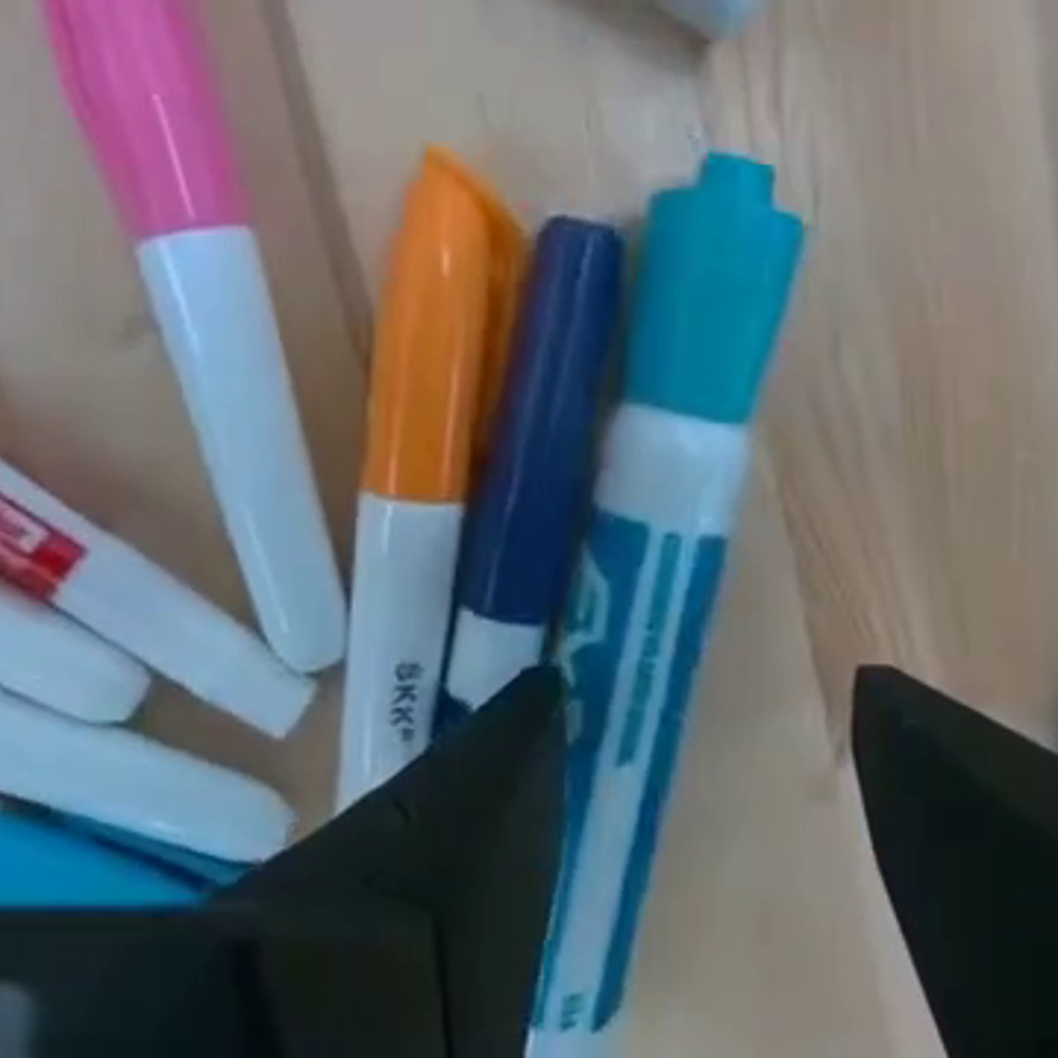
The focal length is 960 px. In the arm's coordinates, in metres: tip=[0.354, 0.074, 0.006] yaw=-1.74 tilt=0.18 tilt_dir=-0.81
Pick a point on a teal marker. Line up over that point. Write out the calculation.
Teal marker: at (659, 589)
Spot straight below the gripper: (702, 685)
Gap right in the image ≈ -0.005 m
Gap up in the image ≈ 0.012 m
Image right, in the arm's axes = (cos(yaw), sin(yaw)) = (cos(-1.74), sin(-1.74)) = (-0.168, -0.986)
Image up, in the arm's axes = (-sin(yaw), cos(yaw)) = (0.986, -0.168)
Move = gap right × image right + gap up × image up = -0.005 × (-0.168, -0.986) + 0.012 × (0.986, -0.168) = (0.013, 0.003) m
Goal = tip + move = (0.354, 0.074) + (0.013, 0.003) = (0.367, 0.077) m
Distance to move = √(0.013² + 0.003²) = 0.013 m
Lined up before the move (within 0.02 m)? 0.013 < 0.02, so yes
